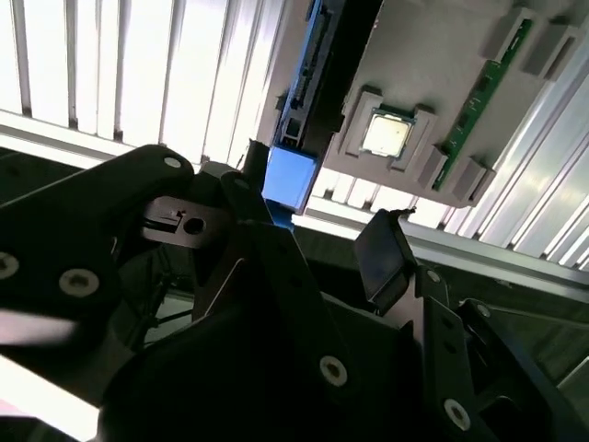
1. The surface at (316,64) nearer to the lens than the surface at (70,222)?
A. Yes
B. No
B.
2. What's the depth to the surface at (424,374)?
A. 11.2 inches
B. 22.0 inches
C. 2.9 inches
D. 5.7 inches
C.
3. How far does the surface at (424,374) sit from the surface at (81,163)?
A. 14.1 inches
B. 4.7 inches
C. 8.2 inches
A.
